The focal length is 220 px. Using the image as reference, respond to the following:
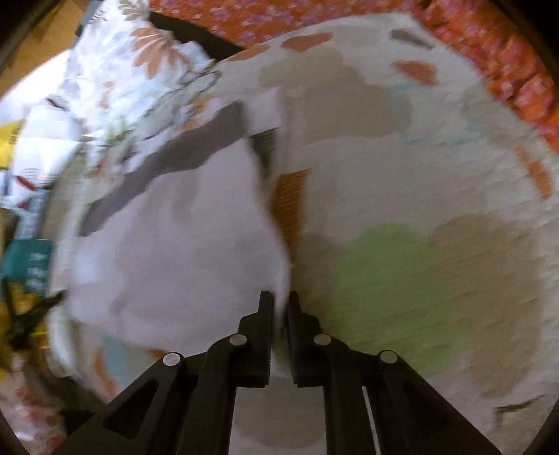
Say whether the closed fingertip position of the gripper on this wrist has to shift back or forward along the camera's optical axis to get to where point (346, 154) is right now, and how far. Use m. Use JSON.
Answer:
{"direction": "forward", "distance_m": 0.022}

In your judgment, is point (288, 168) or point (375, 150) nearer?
point (375, 150)

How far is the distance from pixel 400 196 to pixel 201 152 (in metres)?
0.178

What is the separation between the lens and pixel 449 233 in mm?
105

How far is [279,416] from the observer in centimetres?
10.1

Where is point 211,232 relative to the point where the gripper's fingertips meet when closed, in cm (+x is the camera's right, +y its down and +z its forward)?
(-4.6, -4.2, 1.4)

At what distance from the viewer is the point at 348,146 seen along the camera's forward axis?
0.153m

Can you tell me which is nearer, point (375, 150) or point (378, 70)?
point (375, 150)

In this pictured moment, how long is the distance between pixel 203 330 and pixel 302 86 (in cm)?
25.4

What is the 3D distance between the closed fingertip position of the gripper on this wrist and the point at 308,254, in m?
0.034

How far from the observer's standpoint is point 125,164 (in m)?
0.319

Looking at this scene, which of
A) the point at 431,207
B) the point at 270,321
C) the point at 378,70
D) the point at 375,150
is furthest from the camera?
the point at 378,70

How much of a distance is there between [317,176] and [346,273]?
76 mm

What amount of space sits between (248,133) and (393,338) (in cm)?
19.9

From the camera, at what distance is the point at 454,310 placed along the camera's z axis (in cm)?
8.8

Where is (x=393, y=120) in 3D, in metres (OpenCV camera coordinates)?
(0.103, -0.104, 0.146)

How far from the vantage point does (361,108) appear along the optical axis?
160mm

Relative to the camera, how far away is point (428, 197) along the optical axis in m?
0.118

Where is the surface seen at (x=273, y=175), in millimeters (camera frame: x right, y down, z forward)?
(-3, -53, 170)

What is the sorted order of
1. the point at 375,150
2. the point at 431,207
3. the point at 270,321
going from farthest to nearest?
the point at 375,150 > the point at 431,207 > the point at 270,321

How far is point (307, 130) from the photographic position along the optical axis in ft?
0.568

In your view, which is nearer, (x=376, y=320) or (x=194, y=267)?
(x=376, y=320)

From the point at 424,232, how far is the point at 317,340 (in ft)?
0.314

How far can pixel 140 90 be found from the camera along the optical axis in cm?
30.7

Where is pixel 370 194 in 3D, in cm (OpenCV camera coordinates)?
(6.4, -3.1, 13.4)

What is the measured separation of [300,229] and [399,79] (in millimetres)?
202

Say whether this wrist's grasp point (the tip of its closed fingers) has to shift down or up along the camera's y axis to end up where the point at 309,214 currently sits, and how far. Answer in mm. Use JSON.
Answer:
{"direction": "up", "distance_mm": 54}
